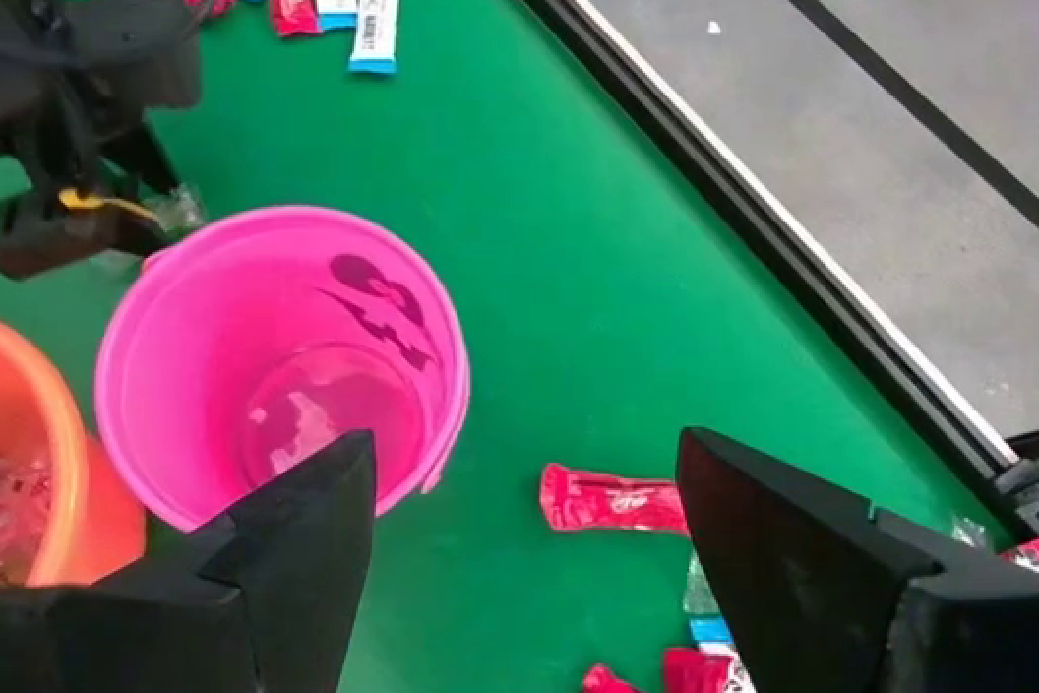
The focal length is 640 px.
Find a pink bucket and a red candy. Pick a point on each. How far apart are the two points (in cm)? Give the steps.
Pink bucket: at (284, 343), depth: about 36.5 cm
Red candy: at (591, 501), depth: about 34.2 cm
Offset across the image: about 19.1 cm
Depth offset = 36.5 - 34.2 = 2.3 cm
Distance = sqrt(offset across the image^2 + depth offset^2) = sqrt(19.1^2 + 2.3^2) = 19.2 cm
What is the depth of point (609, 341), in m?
0.395
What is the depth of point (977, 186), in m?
1.544
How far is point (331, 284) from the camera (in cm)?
33.1
